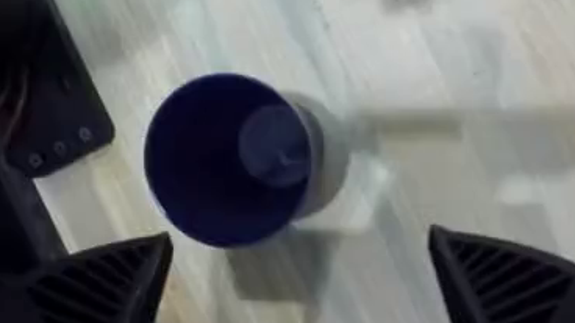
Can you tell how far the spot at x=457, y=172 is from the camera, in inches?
It's 12.9 in away.
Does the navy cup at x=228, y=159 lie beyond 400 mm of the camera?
No
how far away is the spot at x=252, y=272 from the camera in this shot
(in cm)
The spot at x=252, y=272 sits about 36.2 cm away.
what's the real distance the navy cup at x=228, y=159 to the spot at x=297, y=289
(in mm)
Close to 93 mm.
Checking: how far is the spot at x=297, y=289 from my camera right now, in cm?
The spot at x=297, y=289 sits about 35.6 cm away.
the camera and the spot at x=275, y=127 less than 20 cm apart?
No
